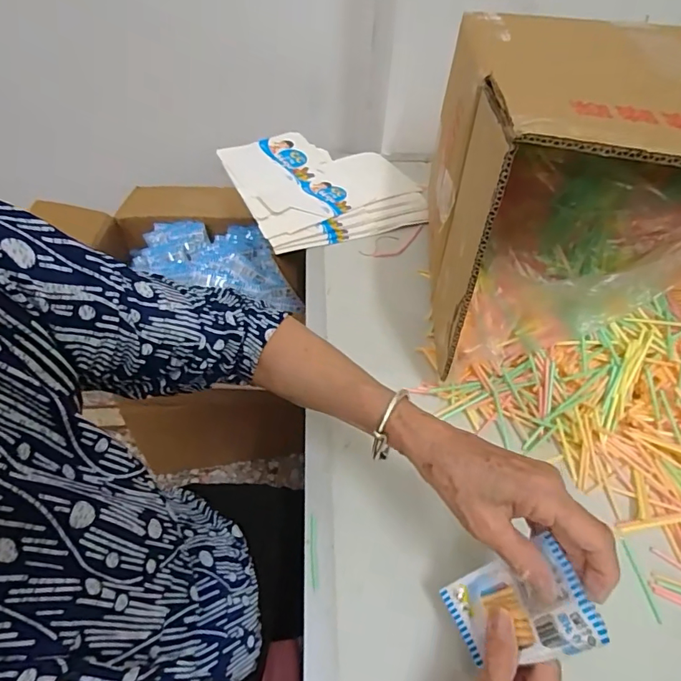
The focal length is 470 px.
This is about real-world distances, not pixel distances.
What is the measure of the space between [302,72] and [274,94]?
0.270ft

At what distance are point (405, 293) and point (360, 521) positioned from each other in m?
0.320

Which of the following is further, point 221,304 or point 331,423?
point 331,423

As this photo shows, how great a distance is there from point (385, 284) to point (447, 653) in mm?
429

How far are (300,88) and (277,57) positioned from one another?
0.259 ft

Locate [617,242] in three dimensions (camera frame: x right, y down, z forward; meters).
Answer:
(0.295, -0.104, 0.504)

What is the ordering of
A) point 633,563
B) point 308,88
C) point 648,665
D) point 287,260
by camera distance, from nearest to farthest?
point 648,665 < point 633,563 < point 287,260 < point 308,88

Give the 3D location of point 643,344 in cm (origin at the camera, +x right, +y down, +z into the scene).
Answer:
(31.5, 0.4, 49.2)

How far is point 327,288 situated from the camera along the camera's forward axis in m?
0.647

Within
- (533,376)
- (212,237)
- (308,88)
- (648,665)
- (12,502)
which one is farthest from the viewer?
(308,88)

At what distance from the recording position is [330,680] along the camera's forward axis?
354 millimetres

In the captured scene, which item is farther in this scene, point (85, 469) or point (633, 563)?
point (633, 563)

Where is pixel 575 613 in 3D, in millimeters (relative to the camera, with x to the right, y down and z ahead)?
(140, 163, 283)

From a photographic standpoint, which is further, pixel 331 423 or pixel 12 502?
pixel 331 423

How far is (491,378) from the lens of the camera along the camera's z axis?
50.5 cm

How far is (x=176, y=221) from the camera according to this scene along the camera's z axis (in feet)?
2.953

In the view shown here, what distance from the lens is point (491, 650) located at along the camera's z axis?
0.301 m

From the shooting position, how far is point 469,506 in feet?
0.960

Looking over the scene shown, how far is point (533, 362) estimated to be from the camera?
0.500 metres

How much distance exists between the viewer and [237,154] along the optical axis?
0.784m

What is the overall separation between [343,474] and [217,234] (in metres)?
0.621

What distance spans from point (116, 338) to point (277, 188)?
20.21 inches

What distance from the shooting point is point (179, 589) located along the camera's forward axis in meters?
0.346
